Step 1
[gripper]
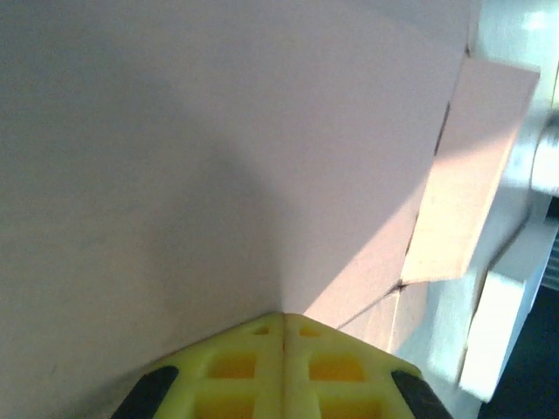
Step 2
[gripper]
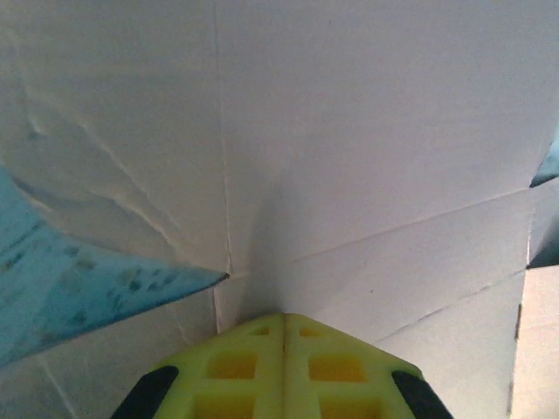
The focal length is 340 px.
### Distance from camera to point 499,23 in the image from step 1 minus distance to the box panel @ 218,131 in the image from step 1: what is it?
10.3 cm

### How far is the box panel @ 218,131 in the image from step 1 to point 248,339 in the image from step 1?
4.5 cm

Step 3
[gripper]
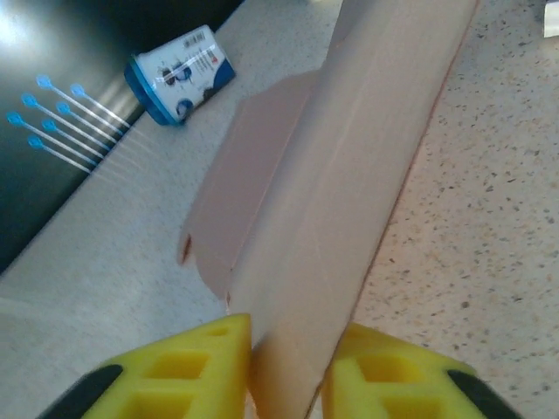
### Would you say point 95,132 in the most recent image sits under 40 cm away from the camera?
no

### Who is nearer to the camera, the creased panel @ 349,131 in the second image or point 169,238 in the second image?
point 169,238 in the second image

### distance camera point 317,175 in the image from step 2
9.2 cm

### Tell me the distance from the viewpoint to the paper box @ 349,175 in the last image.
7.3 cm

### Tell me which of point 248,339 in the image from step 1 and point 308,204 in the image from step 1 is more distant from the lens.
point 308,204 in the image from step 1

